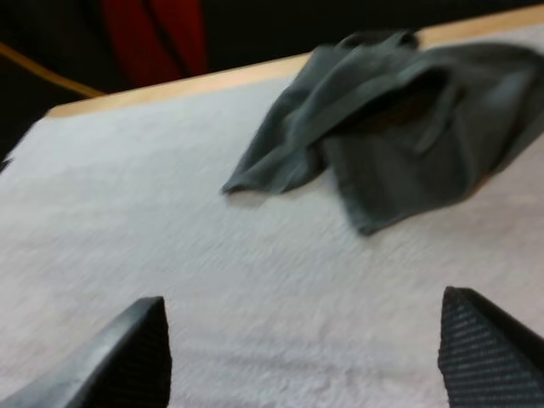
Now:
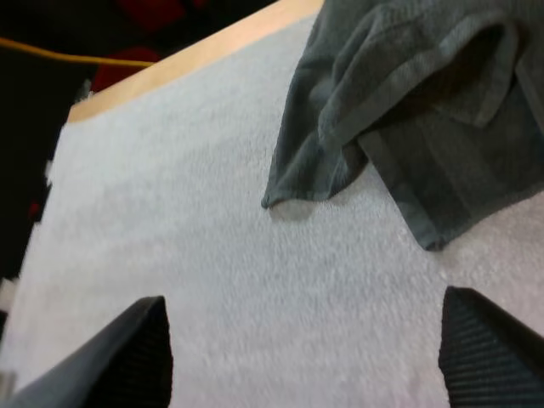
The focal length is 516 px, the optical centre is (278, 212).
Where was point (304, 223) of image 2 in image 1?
[256, 209]
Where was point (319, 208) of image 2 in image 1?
[272, 199]
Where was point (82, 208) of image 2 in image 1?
[36, 180]
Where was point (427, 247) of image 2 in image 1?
[360, 230]
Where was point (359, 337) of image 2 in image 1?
[283, 293]
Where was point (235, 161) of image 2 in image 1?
[204, 161]
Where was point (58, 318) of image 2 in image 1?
out of view
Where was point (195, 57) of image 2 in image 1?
[188, 87]
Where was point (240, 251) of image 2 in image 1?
[189, 225]
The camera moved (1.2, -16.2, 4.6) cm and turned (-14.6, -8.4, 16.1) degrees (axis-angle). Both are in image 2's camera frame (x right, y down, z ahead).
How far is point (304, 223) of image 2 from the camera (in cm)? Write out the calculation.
Match in image 1: (256, 209)
Lens distortion: small
Without the rotation = (256, 209) rotated by (14.6, 8.4, -16.1) degrees = (313, 71)
Disparity in y = 71 - 223 = -152 px
Pixels from centre = 71 - 212 = -141 px
Depth = (focal length * move down - pixels from centre * move ahead) / disparity = (516 * (-16.2) - (-141) * 4.6) / (-152) = (-8359.2 - (-648.6)) / (-152) = -7710.6 / (-152) = 50.7 cm
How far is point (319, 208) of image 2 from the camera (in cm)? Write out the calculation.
Match in image 1: (272, 199)
Lens distortion: small
Without the rotation = (272, 199) rotated by (14.6, 8.4, -16.1) degrees = (326, 56)
Disparity in y = 56 - 208 = -152 px
Pixels from centre = 56 - 212 = -156 px
Depth = (focal length * move down - pixels from centre * move ahead) / disparity = (516 * (-16.2) - (-156) * 4.6) / (-152) = (-8359.2 - (-717.6)) / (-152) = -7641.6 / (-152) = 50.3 cm
